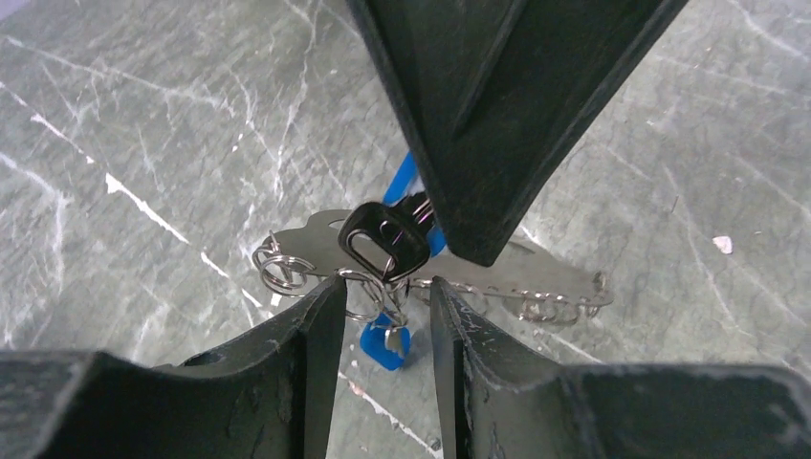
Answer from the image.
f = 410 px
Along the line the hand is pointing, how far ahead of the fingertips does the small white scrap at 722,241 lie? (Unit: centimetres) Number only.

5.3

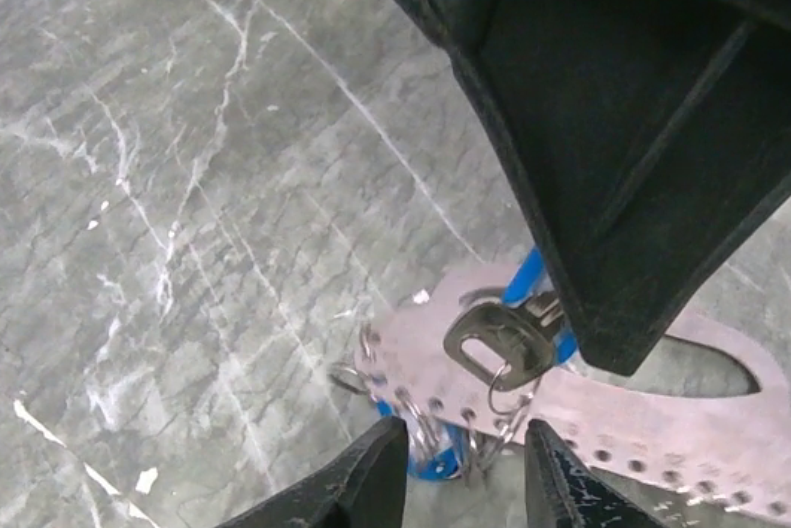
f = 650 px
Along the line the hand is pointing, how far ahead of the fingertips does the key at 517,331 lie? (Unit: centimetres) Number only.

1.7

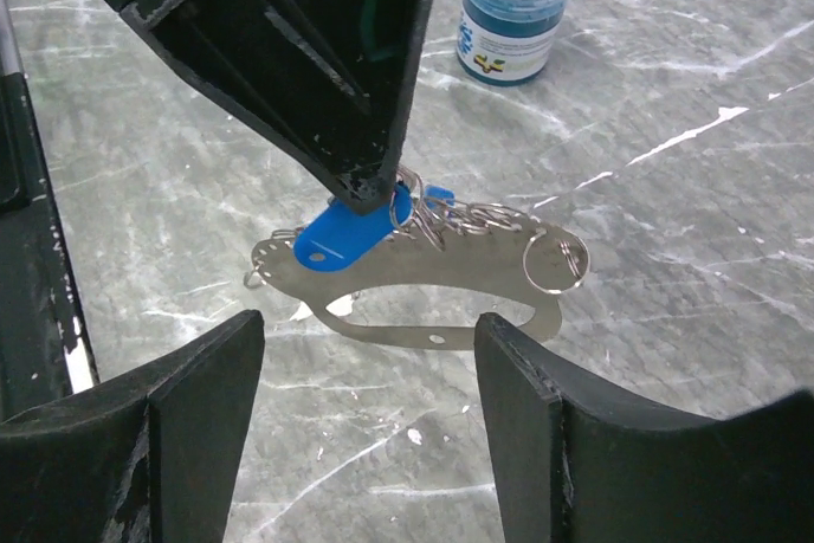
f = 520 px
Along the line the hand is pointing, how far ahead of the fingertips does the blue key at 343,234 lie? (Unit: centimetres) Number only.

3.2

